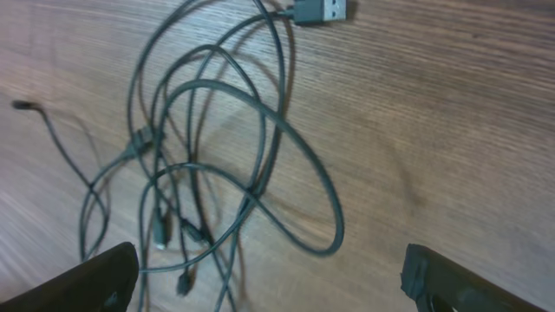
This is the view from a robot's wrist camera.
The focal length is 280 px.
Prompt: Which of these is closer to the viewer: pixel x=145, y=104 or pixel x=419, y=128?
A) pixel x=145, y=104
B) pixel x=419, y=128
Response: B)

Prompt: camera to pixel x=539, y=224 distance pls
A) 10.1in
B) 5.4in
Response: B)

Prompt: How far back from the lens is pixel x=453, y=237?
A) 6.1in
B) 11.3in
C) 3.3in
D) 21.1in
Response: A)

Prompt: Pick the farther one: pixel x=77, y=70 or pixel x=325, y=67.
A) pixel x=325, y=67
B) pixel x=77, y=70
Response: B)

Prompt: Distance of pixel x=270, y=148 from the lens?
A) 7.6in
B) 1.8in
C) 15.7in
D) 3.7in
Response: A)

Prompt: Could you work out the distance between pixel x=453, y=237 and pixel x=270, y=148?
A) 2.9in
B) 4.7in
Response: B)

Prompt: Estimate how far pixel x=419, y=128 lies from pixel x=145, y=104 in the physical scene.
A) 2.1in
B) 8.2in
C) 4.1in
D) 1.0in
Response: B)

